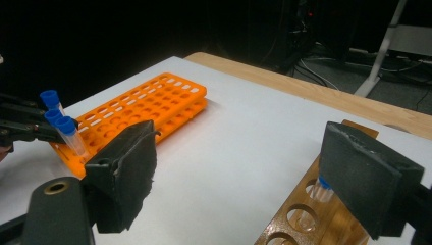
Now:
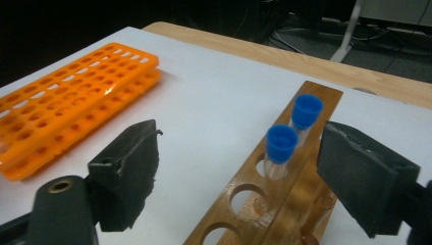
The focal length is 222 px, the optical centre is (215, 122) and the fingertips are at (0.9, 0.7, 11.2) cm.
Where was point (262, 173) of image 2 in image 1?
[311, 195]
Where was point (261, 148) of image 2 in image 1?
[309, 175]
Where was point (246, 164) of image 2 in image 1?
[296, 189]
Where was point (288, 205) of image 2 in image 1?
[330, 228]
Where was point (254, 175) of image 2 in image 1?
[305, 196]
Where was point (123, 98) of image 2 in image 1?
[176, 122]
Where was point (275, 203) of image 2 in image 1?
[322, 224]
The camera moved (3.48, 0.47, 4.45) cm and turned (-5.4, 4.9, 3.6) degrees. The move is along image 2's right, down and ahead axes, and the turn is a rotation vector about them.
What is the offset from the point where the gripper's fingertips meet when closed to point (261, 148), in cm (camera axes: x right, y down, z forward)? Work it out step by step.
Match in image 1: (309, 175)
Lens distortion: small
Corrected for the turn = (309, 175) rotated by (5.4, -4.9, -3.6) degrees = (288, 147)
Shift in x = 288 - 261 = 27 px
Pixels from centre = 288 - 215 = 73 px
Depth = (focal length × move right - pixels from centre × move ahead) / shift = (222 × 3.48 - 73 × 4.45) / 27 = (772.56 - 324.85) / 27 = 447.71 / 27 = 16.6 cm
Right of the camera = (x - centre x) × depth / focal length = (261 - 215) × 16.6 / 222 = 3.4 cm
Down from the camera = (y - centre y) × depth / focal length = (148 - 122) × 16.6 / 222 = 1.9 cm
Offset = (right, down, depth) - fingertips = (3.4, 1.9, 16.6) - (0.9, 0.7, 11.2) = (2.5, 1.2, 5.4) cm
Between the fingers? no
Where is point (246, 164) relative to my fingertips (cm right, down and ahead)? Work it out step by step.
Match in image 1: (296, 189)
Lens distortion: small
Corrected for the turn = (296, 189) rotated by (5.4, -4.9, -3.6) degrees = (277, 161)
Shift in x = 277 - 246 = 31 px
Pixels from centre = 277 - 215 = 62 px
Depth = (focal length × move right - pixels from centre × move ahead) / shift = (222 × 3.48 - 62 × 4.45) / 31 = (772.56 - 275.9) / 31 = 496.66 / 31 = 16.0 cm
Right of the camera = (x - centre x) × depth / focal length = (246 - 215) × 16.0 / 222 = 2.2 cm
Down from the camera = (y - centre y) × depth / focal length = (164 - 122) × 16.0 / 222 = 3.0 cm
Offset = (right, down, depth) - fingertips = (2.2, 3.0, 16.0) - (0.9, 0.7, 11.2) = (1.3, 2.3, 4.8) cm
Between the fingers? no
